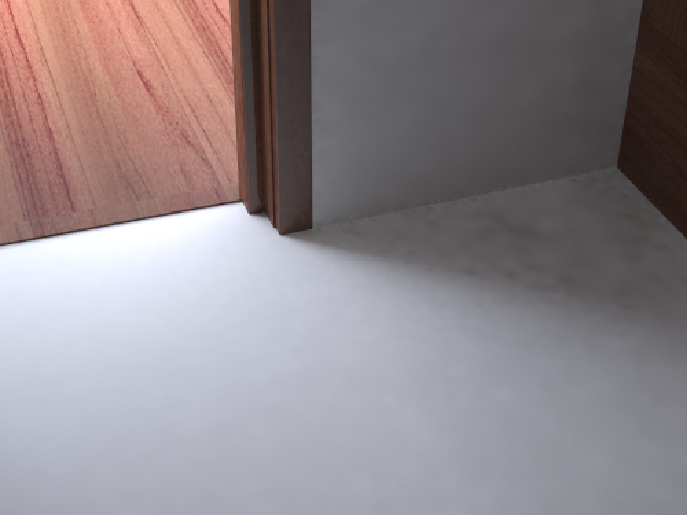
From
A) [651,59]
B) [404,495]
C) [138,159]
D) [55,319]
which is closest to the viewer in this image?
[404,495]

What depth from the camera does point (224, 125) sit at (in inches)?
93.6

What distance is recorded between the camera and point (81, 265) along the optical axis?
2031 mm

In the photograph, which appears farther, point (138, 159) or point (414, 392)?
point (138, 159)

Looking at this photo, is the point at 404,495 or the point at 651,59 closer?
the point at 404,495

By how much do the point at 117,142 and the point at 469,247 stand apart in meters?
0.71

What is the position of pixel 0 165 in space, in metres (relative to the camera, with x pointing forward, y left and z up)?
(2.26, 0.61, 0.17)

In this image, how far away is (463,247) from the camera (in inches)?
81.6

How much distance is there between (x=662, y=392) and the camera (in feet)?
5.86

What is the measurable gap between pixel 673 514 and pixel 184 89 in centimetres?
135

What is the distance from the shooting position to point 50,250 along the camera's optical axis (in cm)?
206

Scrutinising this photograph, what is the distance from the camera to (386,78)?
6.51 ft

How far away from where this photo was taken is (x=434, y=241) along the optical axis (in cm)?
209

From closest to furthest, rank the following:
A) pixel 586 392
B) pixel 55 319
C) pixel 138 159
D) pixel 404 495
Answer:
1. pixel 404 495
2. pixel 586 392
3. pixel 55 319
4. pixel 138 159

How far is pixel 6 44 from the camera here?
2632 millimetres

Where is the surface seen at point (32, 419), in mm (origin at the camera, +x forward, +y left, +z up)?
(1752, 426, -222)

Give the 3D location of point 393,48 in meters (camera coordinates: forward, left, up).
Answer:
(1.96, -0.08, 0.34)

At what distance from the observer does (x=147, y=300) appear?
1.96 metres

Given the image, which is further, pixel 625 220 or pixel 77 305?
pixel 625 220

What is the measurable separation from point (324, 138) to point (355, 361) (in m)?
0.39

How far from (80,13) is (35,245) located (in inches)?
34.0

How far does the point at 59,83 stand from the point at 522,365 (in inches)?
46.8

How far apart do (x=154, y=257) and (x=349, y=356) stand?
403mm
